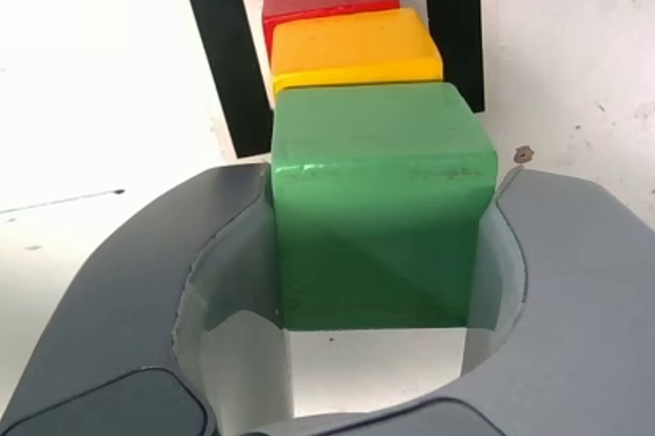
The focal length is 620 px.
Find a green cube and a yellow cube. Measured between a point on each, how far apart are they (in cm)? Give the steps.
Green cube: pixel (383, 167), depth ≈ 10.2 cm
Yellow cube: pixel (386, 45), depth ≈ 15.2 cm
Gap across the image ≈ 3.6 cm
Depth gap = 15.2 - 10.2 = 5.0 cm
Total distance = √(gap across the image² + depth gap²) = √(3.6² + 5.0²) = 6.2 cm
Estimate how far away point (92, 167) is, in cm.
25.2
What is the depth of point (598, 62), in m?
0.221
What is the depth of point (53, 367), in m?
0.077
